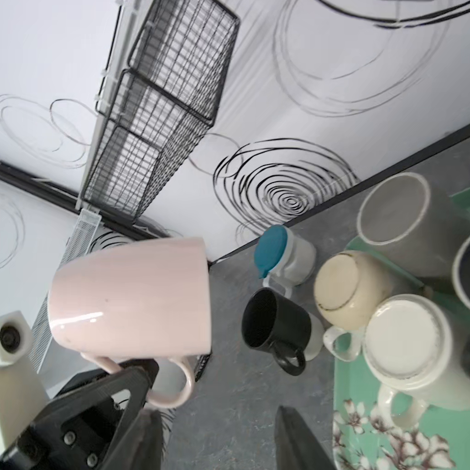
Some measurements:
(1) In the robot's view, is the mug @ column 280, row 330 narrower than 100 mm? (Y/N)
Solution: Y
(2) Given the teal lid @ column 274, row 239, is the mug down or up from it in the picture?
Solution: down
